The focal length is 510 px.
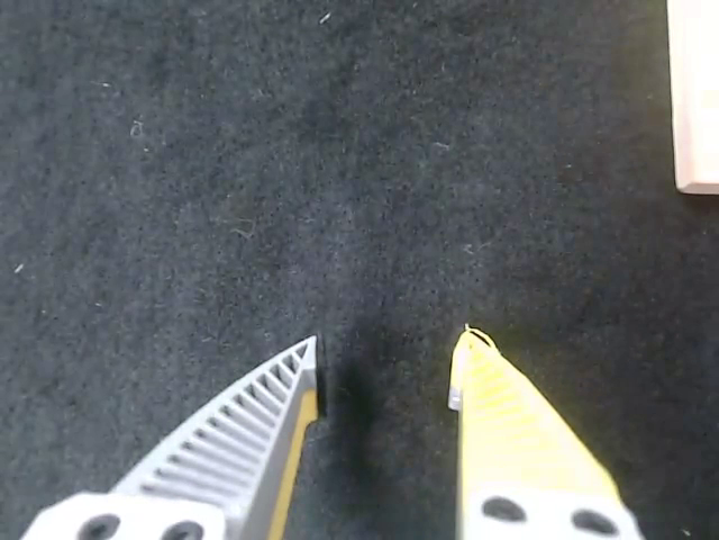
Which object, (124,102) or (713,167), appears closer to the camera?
(713,167)

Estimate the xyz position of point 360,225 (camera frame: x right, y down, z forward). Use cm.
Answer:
(0.3, -1.1, 14.2)

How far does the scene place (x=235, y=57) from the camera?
0.497ft

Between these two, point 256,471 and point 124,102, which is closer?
point 256,471

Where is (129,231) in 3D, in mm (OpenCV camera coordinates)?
(-63, -9, 149)

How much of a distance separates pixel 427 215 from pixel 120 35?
108 millimetres

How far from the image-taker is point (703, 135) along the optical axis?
0.416 feet

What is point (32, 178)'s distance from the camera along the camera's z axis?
0.15m

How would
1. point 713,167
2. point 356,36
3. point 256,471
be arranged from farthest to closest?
point 356,36 → point 713,167 → point 256,471

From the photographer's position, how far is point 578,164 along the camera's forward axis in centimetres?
13.7

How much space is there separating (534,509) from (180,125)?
132 mm

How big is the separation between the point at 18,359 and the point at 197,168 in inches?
3.00

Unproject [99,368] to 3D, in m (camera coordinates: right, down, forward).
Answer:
(-0.071, 0.030, 0.146)

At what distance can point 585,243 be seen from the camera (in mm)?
134

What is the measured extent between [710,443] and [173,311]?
0.14 metres

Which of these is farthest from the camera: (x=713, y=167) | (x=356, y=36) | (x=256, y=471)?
(x=356, y=36)

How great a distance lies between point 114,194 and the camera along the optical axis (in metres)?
0.15

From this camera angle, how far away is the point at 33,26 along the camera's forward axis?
0.16 metres

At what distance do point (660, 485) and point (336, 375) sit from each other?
8.5 cm

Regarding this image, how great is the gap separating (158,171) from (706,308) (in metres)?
0.15

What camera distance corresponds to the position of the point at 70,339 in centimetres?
14.8

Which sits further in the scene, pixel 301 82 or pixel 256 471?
pixel 301 82

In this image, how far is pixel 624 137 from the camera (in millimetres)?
136
